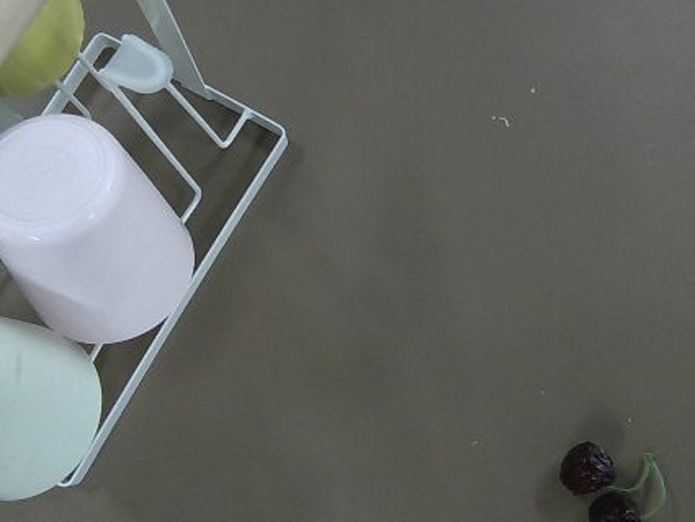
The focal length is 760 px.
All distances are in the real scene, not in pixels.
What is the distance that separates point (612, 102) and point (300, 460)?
0.894 ft

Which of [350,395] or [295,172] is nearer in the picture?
[350,395]

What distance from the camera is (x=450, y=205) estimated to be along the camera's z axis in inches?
17.10

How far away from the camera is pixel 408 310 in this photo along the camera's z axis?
1.379ft

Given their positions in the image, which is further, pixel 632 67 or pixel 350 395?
pixel 632 67

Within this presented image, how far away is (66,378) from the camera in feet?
1.001

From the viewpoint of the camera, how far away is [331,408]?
0.408 meters

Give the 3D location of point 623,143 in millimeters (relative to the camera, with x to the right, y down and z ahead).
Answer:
(160, -68, 442)

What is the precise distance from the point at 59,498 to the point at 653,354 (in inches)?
12.84

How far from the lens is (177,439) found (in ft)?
1.329

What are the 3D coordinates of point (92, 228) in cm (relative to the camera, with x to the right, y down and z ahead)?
(-9.1, -1.2, 27.3)

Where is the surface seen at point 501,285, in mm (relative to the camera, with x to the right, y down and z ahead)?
(85, 14, 423)

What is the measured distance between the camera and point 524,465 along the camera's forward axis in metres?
0.400

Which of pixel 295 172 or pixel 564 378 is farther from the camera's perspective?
pixel 295 172

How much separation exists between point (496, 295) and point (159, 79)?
0.731ft

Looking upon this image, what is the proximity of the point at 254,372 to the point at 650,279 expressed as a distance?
22.5 cm

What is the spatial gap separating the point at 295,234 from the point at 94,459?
0.529 ft

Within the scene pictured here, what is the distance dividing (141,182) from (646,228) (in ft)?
0.927

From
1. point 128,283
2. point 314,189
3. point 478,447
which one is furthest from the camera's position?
point 314,189

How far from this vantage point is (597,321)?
0.418m

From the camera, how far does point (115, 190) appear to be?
10.86 inches

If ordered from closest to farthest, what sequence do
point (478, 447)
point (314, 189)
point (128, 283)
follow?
point (128, 283) < point (478, 447) < point (314, 189)

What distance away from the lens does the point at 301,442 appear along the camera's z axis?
0.404 metres
